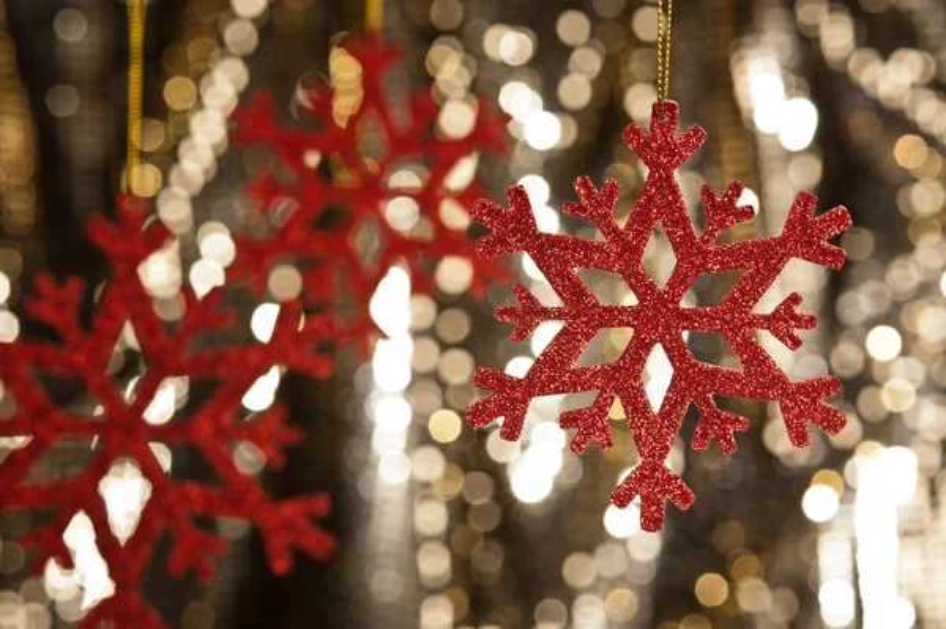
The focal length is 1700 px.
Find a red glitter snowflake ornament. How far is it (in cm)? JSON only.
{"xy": [659, 316], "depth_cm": 42.0}
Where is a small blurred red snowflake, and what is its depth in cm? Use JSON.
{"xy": [366, 182], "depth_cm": 54.8}
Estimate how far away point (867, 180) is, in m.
0.625
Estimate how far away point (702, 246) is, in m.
0.419
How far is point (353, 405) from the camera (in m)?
0.642
